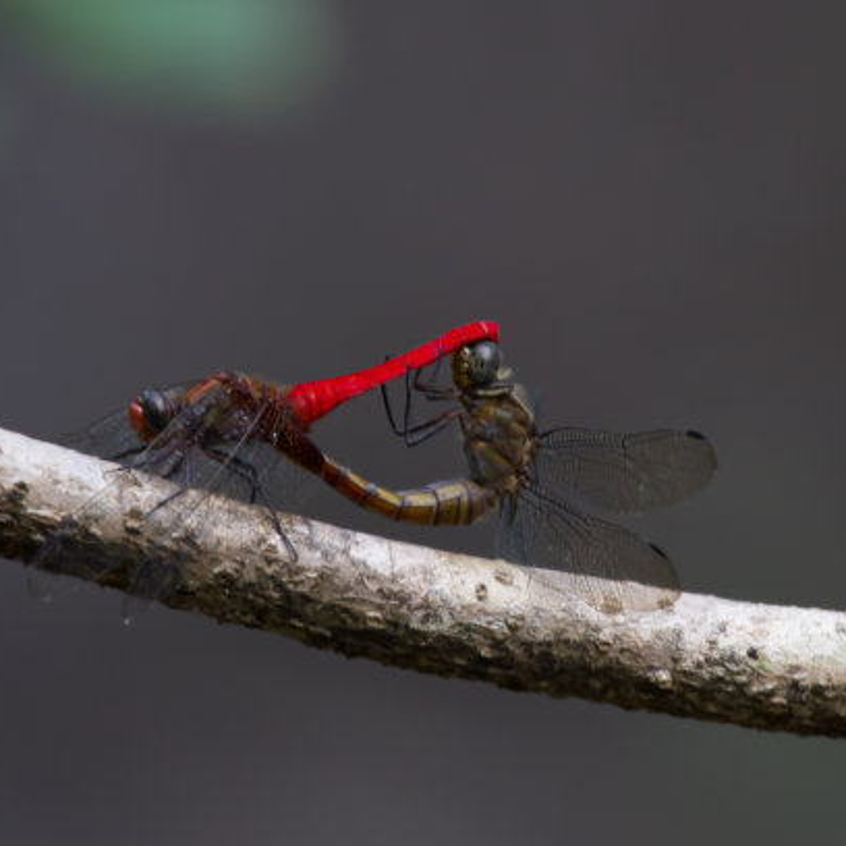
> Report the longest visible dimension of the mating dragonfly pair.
2.9 inches
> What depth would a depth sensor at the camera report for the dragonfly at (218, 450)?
8.0 inches
